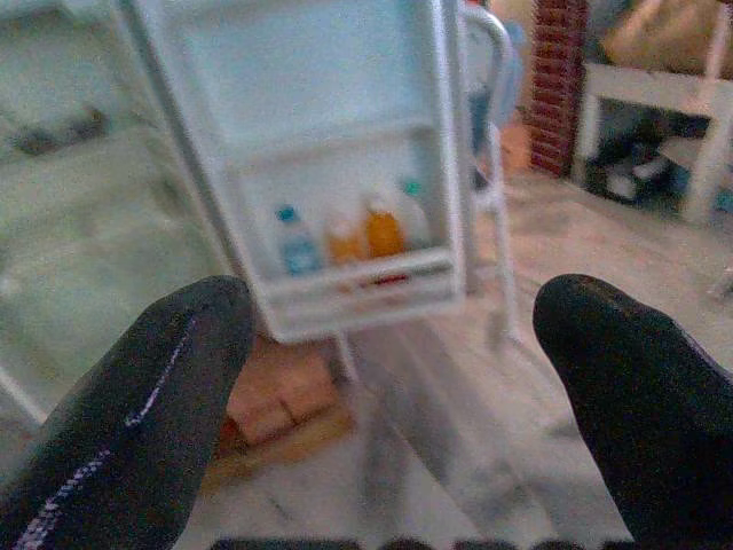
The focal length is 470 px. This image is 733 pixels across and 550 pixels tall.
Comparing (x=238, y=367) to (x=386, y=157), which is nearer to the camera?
(x=238, y=367)

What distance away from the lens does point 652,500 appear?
0.225 feet

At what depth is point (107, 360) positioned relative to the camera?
6.9cm

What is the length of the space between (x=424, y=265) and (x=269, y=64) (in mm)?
373

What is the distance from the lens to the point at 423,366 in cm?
111.7

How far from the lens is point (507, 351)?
3.626 ft

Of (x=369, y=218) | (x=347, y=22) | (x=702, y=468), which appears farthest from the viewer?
(x=369, y=218)

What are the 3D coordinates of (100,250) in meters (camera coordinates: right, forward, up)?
(-0.457, 0.789, 0.047)

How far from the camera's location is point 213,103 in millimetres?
644

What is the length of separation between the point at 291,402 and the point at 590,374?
910 mm

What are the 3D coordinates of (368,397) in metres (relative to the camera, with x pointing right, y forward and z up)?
(-0.001, 1.074, -0.275)

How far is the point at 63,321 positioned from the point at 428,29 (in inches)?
31.86

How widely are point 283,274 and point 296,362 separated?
9.26 inches

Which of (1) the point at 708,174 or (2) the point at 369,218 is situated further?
(1) the point at 708,174

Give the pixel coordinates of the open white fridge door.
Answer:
(331,171)

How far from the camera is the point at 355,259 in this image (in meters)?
0.776

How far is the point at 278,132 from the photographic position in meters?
0.674

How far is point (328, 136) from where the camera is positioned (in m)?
0.654
